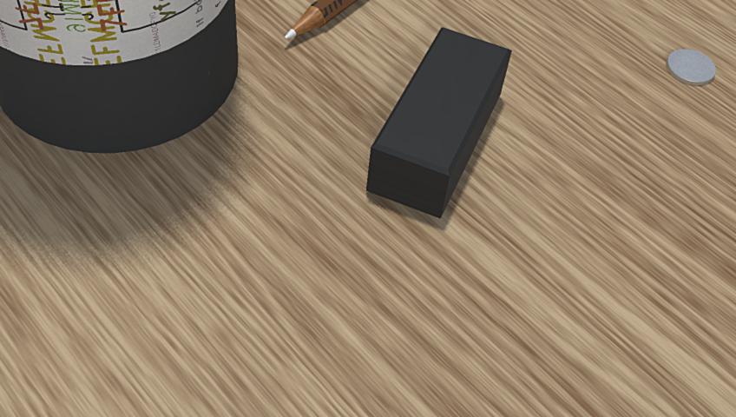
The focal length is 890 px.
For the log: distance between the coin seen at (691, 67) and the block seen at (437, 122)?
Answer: approximately 0.123 meters
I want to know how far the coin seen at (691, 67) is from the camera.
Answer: approximately 0.348 meters
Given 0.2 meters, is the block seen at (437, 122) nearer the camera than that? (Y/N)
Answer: N
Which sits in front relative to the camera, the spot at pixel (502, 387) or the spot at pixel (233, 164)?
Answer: the spot at pixel (502, 387)
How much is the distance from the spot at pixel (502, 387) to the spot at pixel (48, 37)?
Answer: approximately 0.168 meters
